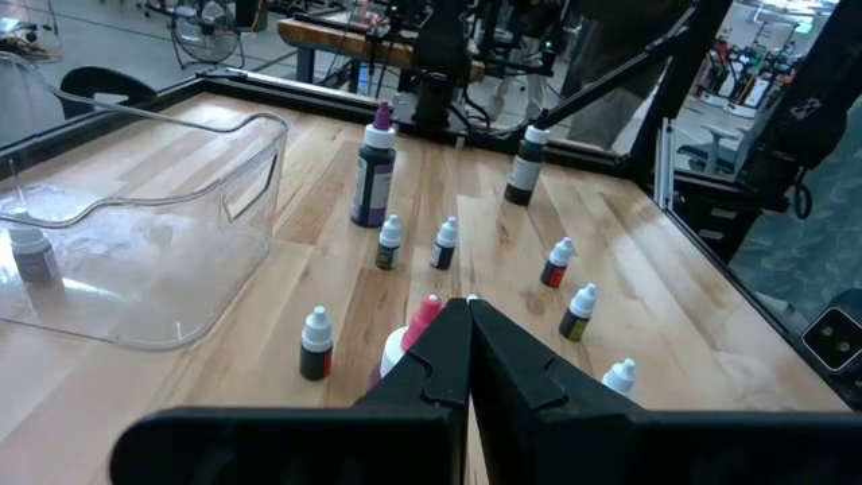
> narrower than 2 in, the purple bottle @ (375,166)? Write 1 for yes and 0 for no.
1
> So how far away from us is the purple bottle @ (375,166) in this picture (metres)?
Looks like 0.398 m.
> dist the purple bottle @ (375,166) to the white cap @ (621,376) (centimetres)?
Best guess: 26.4 cm.
